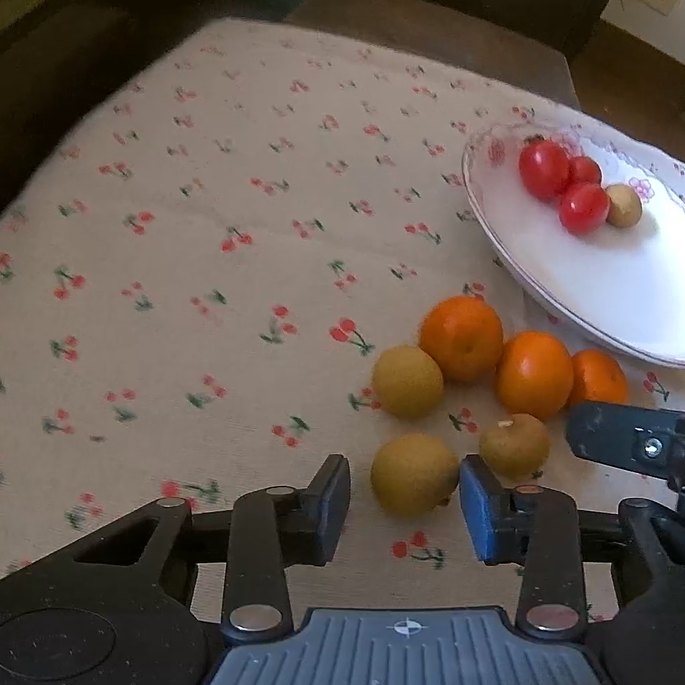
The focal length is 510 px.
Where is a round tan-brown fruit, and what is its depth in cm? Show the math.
Position in the image: (414, 474)
Opposite edges: (373, 494), (454, 453)
Apparent size = sqrt((454 - 373)**2 + (494 - 453)**2) = 91 px
True size ~ 3.0 cm
Distance from the camera = focal length * true size / apparent size = 510 * 3.0 / 91 = 16.8 cm
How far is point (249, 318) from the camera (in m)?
0.192
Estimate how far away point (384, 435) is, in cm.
18.5
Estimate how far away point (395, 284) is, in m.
0.223
